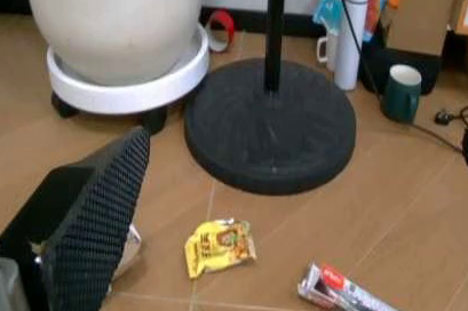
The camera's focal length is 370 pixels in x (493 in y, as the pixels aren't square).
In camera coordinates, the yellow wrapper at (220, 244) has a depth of 68.2 centimeters.
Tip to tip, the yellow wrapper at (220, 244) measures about 12.0 centimeters.
